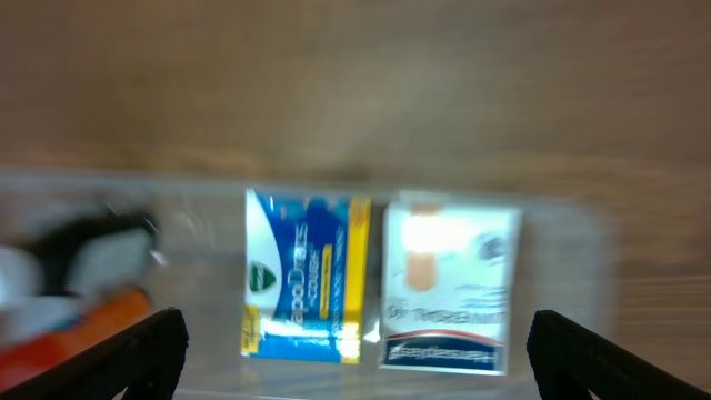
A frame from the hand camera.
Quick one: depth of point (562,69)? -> The estimated depth of point (562,69) from the camera is 0.242 metres.
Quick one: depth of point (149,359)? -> The estimated depth of point (149,359) from the camera is 0.081 metres.
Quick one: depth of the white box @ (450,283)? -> The estimated depth of the white box @ (450,283) from the camera is 0.216 metres.
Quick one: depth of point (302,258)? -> The estimated depth of point (302,258) from the camera is 0.225 metres.
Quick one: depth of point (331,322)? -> The estimated depth of point (331,322) from the camera is 0.229 metres.
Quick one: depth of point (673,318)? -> The estimated depth of point (673,318) from the camera is 0.256 metres.
